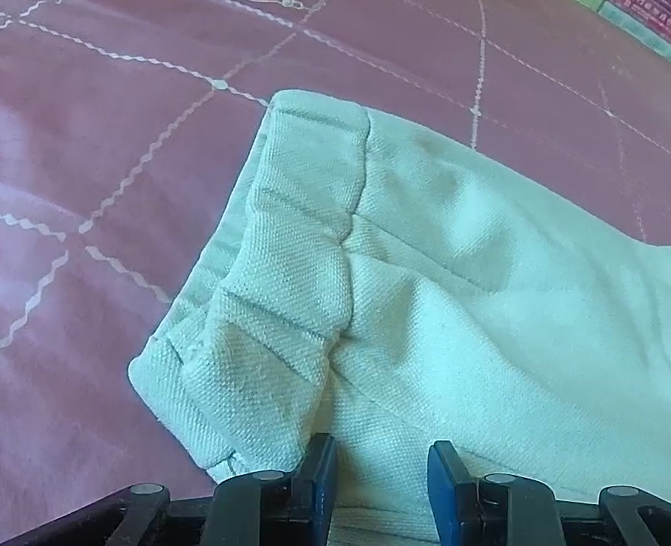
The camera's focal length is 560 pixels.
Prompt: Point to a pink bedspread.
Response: column 6, row 176

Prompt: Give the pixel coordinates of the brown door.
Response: brown door not visible

